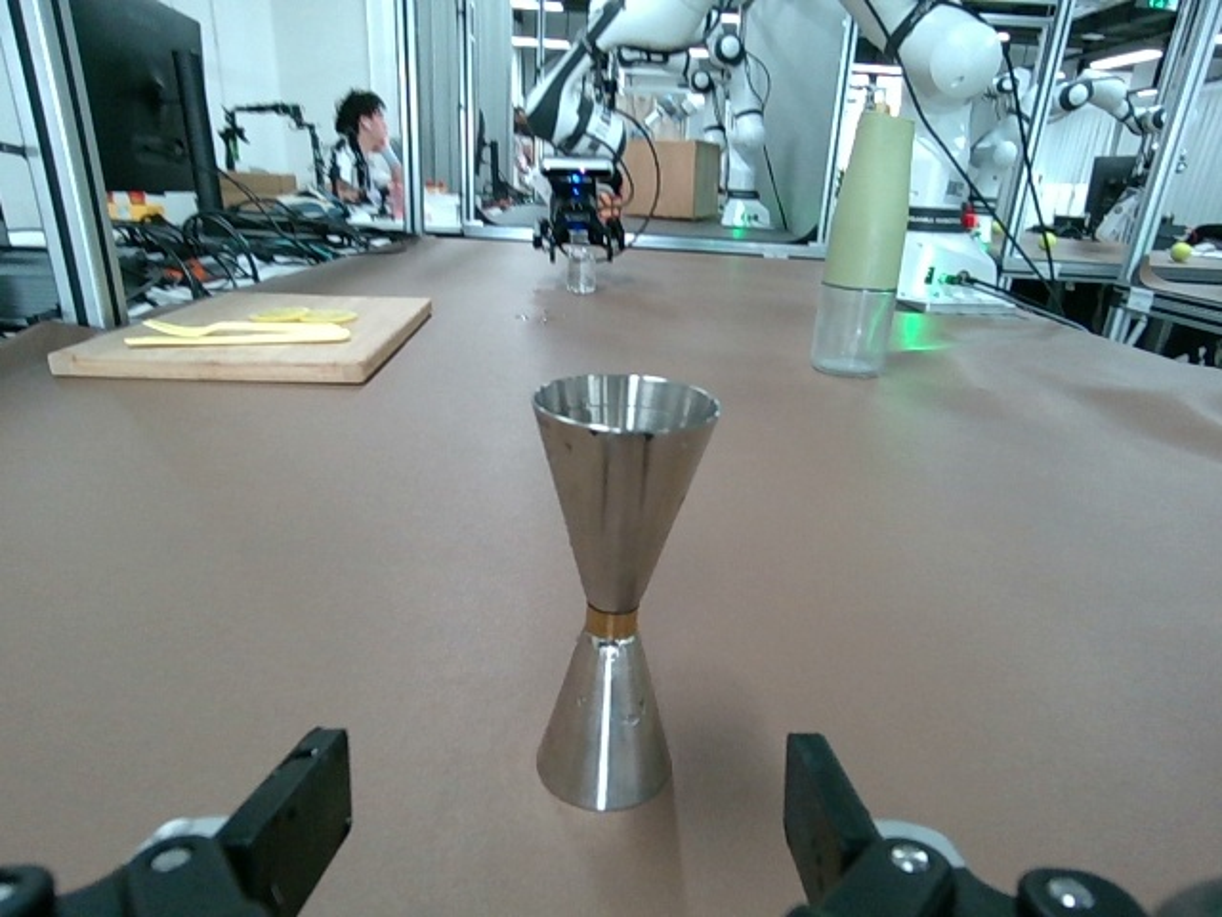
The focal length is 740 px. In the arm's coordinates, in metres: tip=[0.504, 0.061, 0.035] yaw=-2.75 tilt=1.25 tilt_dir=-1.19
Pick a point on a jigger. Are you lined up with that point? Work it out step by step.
Jigger: at (615, 585)
Going straight down, the gripper lands at: (569, 894)
Offset right in the picture ≈ 0.010 m
Offset up in the picture ≈ 0.042 m
Picture right, in the arm's axes = (cos(yaw), sin(yaw)) = (cos(-2.75), sin(-2.75)) = (-0.924, -0.382)
Picture up, in the arm's axes = (-sin(yaw), cos(yaw)) = (0.382, -0.924)
Move = offset right × picture right + offset up × picture up = 0.010 × (-0.924, -0.382) + 0.042 × (0.382, -0.924) = (0.007, -0.043) m
Goal = tip + move = (0.504, 0.061) + (0.007, -0.043) = (0.511, 0.018) m
Distance to move = √(0.007² + (-0.043)²) = 0.044 m
Lined up (within 0.02 m)? 0.044 ≥ 0.02, so no
